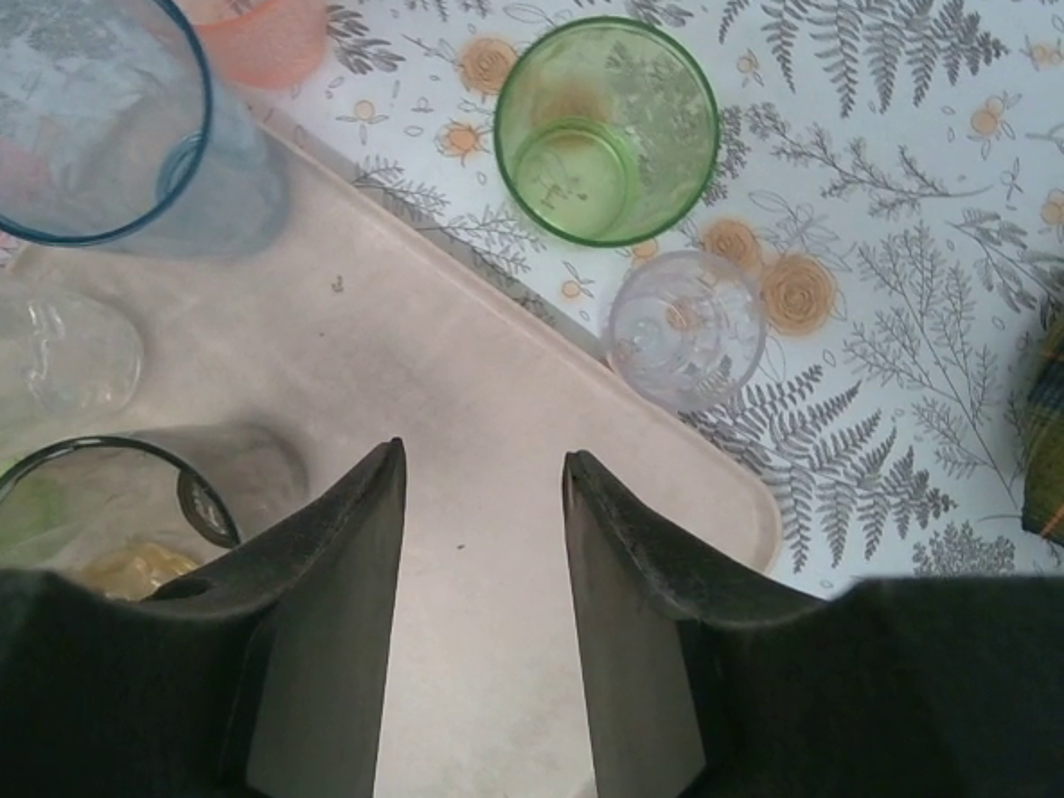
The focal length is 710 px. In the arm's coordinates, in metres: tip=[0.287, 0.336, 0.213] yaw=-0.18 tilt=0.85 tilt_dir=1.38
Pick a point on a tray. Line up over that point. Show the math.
Tray: pixel (507, 394)
Spot straight below the gripper: (483, 406)
Gap right in the picture ≈ 0.012 m
Gap up in the picture ≈ 0.006 m
Picture right, in the arm's axes = (cos(yaw), sin(yaw)) = (cos(-0.18), sin(-0.18)) = (0.984, -0.179)
Picture up, in the arm's axes = (-sin(yaw), cos(yaw)) = (0.179, 0.984)
Move = gap right · picture right + gap up · picture up = 0.012 · (0.984, -0.179) + 0.006 · (0.179, 0.984) = (0.013, 0.004) m
New position = tip + move = (0.287, 0.336) + (0.013, 0.004) = (0.300, 0.340) m
Distance to move = √(0.013² + 0.004²) = 0.014 m
Already lined up (within 0.02 m)? 0.014 < 0.02, so yes
